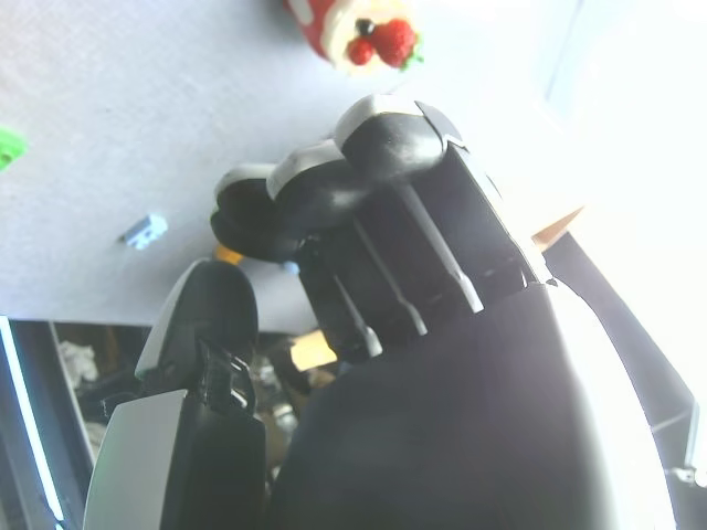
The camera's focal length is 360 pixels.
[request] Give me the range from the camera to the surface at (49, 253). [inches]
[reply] The camera is 11.2 in from the surface at (49, 253).
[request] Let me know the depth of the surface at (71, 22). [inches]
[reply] The surface at (71, 22) sits about 6.5 in away.
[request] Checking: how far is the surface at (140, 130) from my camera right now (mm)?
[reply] 233 mm from the camera.
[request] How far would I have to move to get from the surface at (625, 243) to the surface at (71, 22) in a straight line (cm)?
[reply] I get 61.0 cm.
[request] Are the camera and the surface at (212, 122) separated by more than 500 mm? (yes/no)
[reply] no
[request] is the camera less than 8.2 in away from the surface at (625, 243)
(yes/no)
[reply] no
